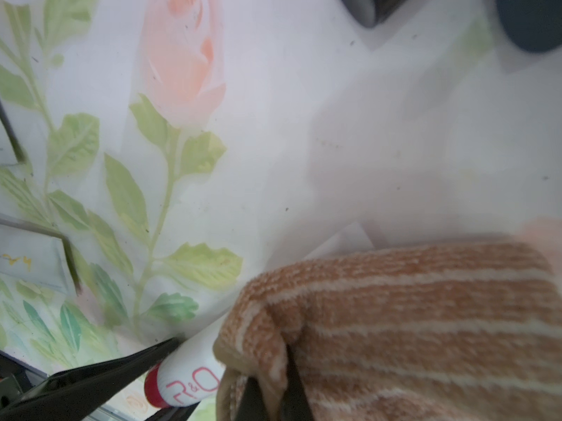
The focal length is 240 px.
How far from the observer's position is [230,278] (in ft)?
0.427

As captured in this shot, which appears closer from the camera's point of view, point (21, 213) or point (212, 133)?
point (212, 133)

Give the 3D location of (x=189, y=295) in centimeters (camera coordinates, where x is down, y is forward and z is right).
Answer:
(5.0, 14.5, -5.8)

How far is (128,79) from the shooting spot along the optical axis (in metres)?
0.111

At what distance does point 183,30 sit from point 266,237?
3.48 inches

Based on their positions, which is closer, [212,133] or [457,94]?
[457,94]

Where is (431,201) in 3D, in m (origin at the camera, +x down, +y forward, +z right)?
(-0.003, 0.088, 0.055)

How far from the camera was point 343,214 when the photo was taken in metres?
0.099

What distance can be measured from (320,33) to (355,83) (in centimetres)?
2.0

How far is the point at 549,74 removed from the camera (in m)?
0.069

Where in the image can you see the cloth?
(434,328)

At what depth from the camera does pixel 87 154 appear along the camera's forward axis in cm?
13.4

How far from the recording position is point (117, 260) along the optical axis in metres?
0.157

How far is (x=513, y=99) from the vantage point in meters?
0.073

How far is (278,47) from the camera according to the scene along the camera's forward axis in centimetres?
8.7

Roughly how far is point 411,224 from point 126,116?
13.9 centimetres

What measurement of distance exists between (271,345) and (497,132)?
0.315 ft
